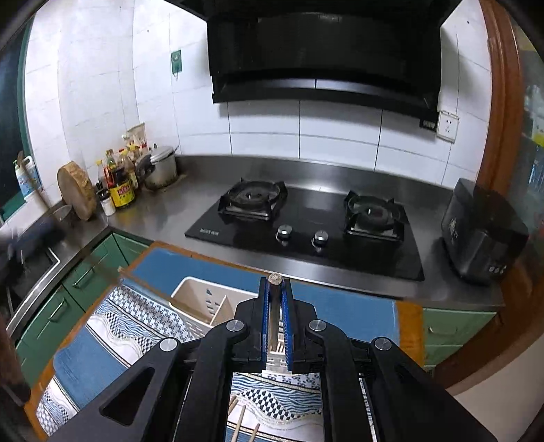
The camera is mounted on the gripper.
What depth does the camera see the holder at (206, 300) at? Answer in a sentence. Seen from the camera, the holder at (206, 300) lies at a depth of 0.315 m.
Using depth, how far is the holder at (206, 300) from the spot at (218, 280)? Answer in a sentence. Measured in 3D, the distance from the holder at (206, 300) to the spot at (218, 280) is 0.172 m.
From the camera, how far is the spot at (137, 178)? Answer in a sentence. The picture puts the spot at (137, 178) at a depth of 0.949 m.
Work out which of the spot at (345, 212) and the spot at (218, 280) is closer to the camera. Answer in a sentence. Checking the spot at (345, 212) against the spot at (218, 280), the one with less depth is the spot at (218, 280).
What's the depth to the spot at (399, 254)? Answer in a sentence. From the viewpoint of this photo, the spot at (399, 254) is 0.551 m away.
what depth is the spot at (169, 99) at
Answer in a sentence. The distance from the camera to the spot at (169, 99) is 0.905 m.
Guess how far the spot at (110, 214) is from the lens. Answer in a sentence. The range from the camera to the spot at (110, 214) is 0.814 m.
